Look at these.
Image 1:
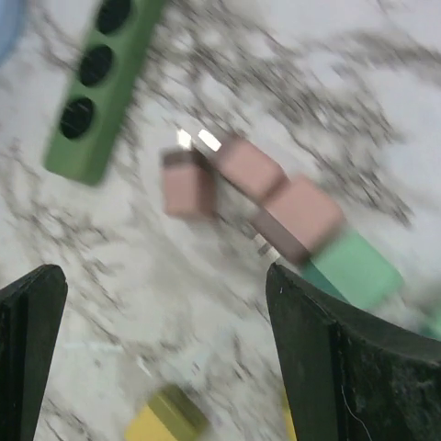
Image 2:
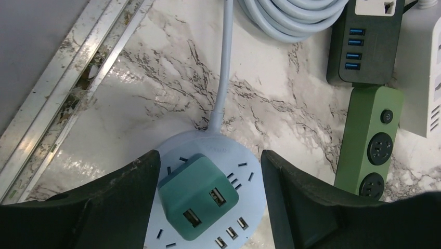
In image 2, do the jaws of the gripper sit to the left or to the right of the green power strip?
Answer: left
